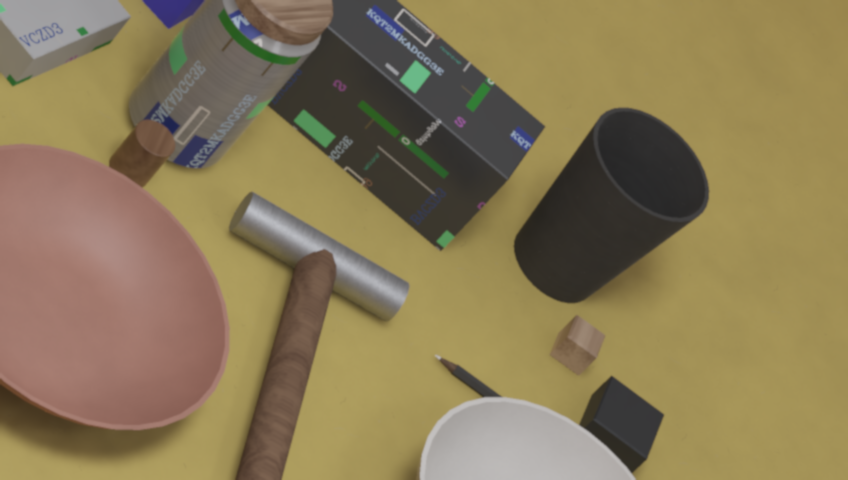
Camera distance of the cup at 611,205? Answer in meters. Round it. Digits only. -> 2.1
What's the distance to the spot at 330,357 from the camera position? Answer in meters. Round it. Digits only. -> 2.0
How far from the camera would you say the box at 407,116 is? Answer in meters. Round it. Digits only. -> 2.1
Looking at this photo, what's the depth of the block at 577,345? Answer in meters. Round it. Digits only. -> 2.1
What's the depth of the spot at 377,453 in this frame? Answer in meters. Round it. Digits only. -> 2.0
